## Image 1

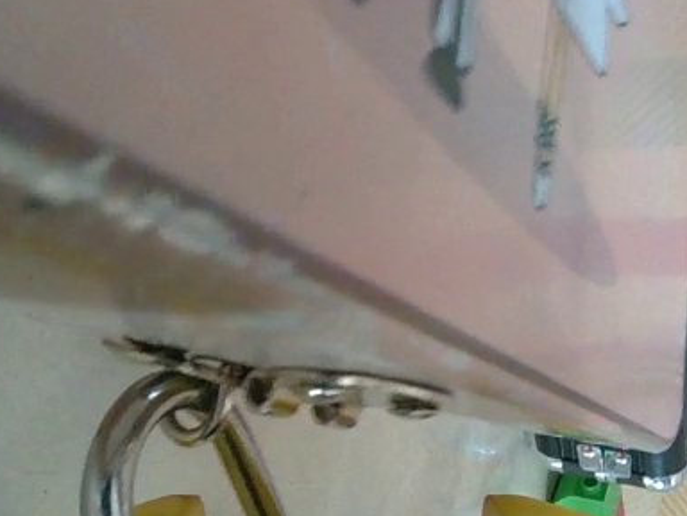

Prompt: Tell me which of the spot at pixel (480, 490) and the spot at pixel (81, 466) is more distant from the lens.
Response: The spot at pixel (480, 490)

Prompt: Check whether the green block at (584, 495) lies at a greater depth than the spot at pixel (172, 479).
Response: Yes

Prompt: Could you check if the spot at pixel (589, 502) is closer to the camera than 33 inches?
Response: Yes

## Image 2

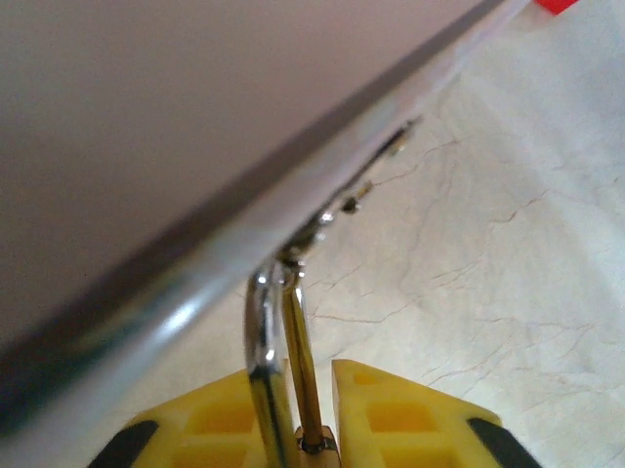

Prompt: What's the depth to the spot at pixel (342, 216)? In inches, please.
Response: 6.0 inches

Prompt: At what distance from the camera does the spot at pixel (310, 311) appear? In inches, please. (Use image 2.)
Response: 5.4 inches

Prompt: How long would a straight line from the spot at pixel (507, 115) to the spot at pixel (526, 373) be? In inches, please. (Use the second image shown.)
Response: 5.8 inches

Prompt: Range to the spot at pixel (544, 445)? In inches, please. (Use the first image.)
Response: 12.5 inches

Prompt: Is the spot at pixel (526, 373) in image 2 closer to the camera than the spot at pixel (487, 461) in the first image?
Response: Yes

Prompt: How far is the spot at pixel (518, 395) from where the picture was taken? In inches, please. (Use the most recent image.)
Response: 7.2 inches

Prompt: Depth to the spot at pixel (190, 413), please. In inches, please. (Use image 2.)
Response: 2.6 inches

